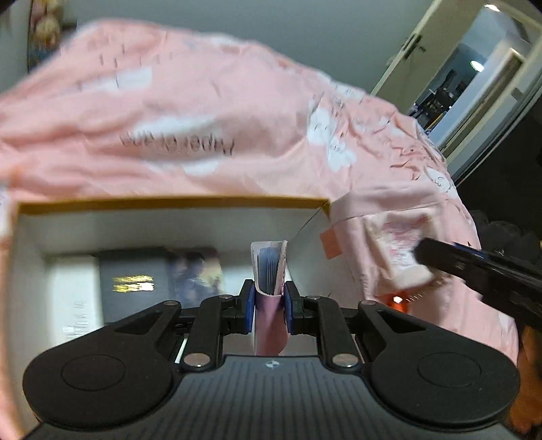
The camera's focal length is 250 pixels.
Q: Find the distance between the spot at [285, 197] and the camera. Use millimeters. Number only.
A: 232
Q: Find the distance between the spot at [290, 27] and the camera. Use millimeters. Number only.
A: 1283
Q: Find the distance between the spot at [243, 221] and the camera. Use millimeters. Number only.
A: 245
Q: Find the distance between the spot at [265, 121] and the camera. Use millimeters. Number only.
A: 381
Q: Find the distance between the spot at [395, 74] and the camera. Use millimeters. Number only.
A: 1501
